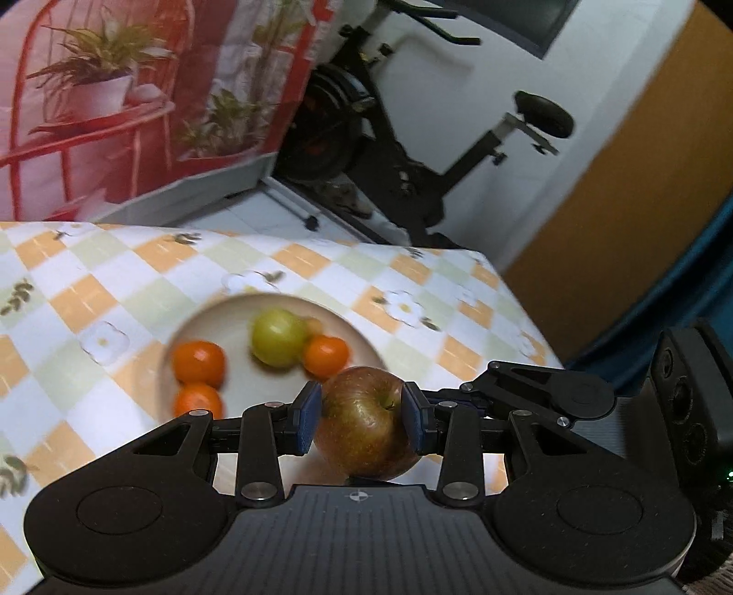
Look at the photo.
Between the checked tablecloth seen at x=114, y=283 and the red apple seen at x=363, y=423, the one closer to the camera is the red apple.
Relative to the camera, the spot at x=588, y=279 sits at a depth of 0.706 m.
The distance from the cream plate seen at x=220, y=316 to the green apple seen at x=278, y=337 is 0.059 m.
The spot at x=596, y=189 appears at a camera distance of 0.604 m.
Ranking the green apple seen at x=278, y=337 and the spot at x=395, y=89 by depth, the farther comes out as the spot at x=395, y=89.
The nearer to the camera, of the spot at x=390, y=192 and the cream plate seen at x=220, y=316, is the cream plate seen at x=220, y=316.
